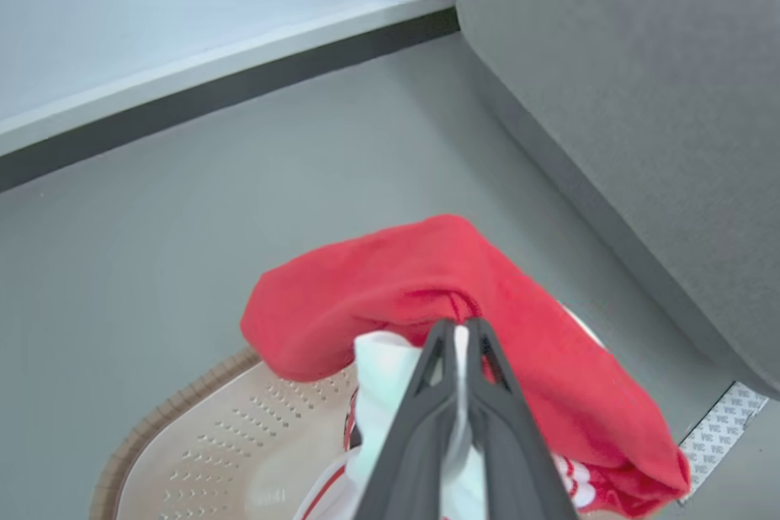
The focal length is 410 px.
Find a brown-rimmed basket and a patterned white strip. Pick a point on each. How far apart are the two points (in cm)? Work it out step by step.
Brown-rimmed basket: pixel (191, 448), depth ≈ 25.9 cm
Patterned white strip: pixel (717, 435), depth ≈ 45.2 cm
Difference in the image plane ≈ 46.9 cm
Depth difference = 45.2 - 25.9 = 19.3 cm
Distance = sqrt(difference in the image plane^2 + depth difference^2) = sqrt(46.9^2 + 19.3^2) = 50.7 cm
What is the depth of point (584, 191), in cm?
39.2
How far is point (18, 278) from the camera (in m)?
0.38
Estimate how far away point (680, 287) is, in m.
0.36
